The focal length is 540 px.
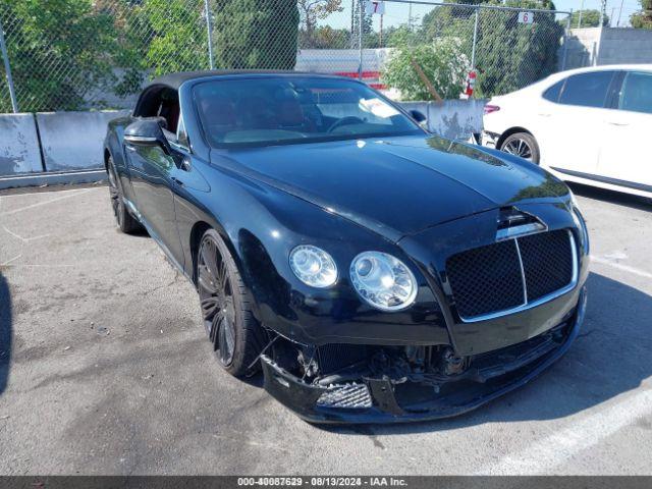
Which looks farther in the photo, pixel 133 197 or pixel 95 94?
pixel 95 94

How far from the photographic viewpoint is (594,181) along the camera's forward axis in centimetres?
646

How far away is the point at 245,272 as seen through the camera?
2531 millimetres

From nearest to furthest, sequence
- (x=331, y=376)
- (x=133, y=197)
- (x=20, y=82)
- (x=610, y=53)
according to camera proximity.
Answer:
1. (x=331, y=376)
2. (x=133, y=197)
3. (x=20, y=82)
4. (x=610, y=53)

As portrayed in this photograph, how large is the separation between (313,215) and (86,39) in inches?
299

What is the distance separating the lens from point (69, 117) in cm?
781

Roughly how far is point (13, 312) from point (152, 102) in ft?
6.81

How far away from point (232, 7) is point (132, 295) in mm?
8393

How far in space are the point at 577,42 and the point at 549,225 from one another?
13459 millimetres

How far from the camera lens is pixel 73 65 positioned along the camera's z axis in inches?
331

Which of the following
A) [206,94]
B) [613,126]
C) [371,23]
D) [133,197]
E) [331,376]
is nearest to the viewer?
[331,376]

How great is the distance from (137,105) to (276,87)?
5.99ft

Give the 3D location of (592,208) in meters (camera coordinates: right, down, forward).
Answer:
(3.18, -0.43, 6.45)

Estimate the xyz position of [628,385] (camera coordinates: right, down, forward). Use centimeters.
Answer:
(164, 76, 293)

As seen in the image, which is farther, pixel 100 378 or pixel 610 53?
pixel 610 53

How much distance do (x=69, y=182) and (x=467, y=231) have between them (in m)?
6.95

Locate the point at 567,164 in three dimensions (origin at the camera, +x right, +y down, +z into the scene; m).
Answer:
(2.99, -0.99, 6.68)

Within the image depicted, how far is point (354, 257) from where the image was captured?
2.30 metres

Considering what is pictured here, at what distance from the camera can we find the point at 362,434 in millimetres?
2551

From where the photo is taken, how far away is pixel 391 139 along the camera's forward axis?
3752 millimetres

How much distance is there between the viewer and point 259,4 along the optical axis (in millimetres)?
10852

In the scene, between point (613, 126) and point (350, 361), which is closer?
point (350, 361)

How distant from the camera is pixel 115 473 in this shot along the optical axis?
7.60ft
